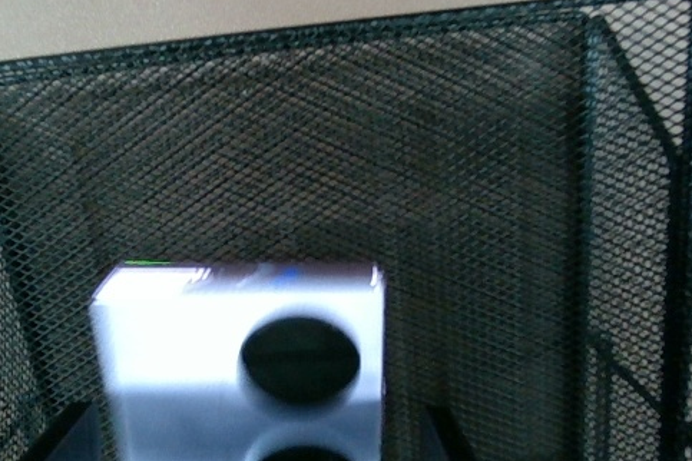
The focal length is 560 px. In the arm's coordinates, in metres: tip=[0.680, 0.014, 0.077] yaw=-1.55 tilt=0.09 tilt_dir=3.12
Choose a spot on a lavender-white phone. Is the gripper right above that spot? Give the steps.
Lavender-white phone: at (241, 401)
Where the gripper would land: (265, 420)
Gap right in the image ≈ -0.006 m
Gap up in the image ≈ 0.012 m
Image right, in the arm's axes = (cos(yaw), sin(yaw)) = (cos(-1.55), sin(-1.55)) = (0.021, -1.000)
Image up, in the arm's axes = (-sin(yaw), cos(yaw)) = (1.000, 0.021)
Move = gap right × image right + gap up × image up = -0.006 × (0.021, -1.000) + 0.012 × (1.000, 0.021) = (0.012, 0.006) m
Target = tip + move = (0.680, 0.014) + (0.012, 0.006) = (0.692, 0.020) m
Distance to move = √(0.012² + 0.006²) = 0.013 m
Lined up (within 0.02 m)? 0.013 < 0.02, so yes
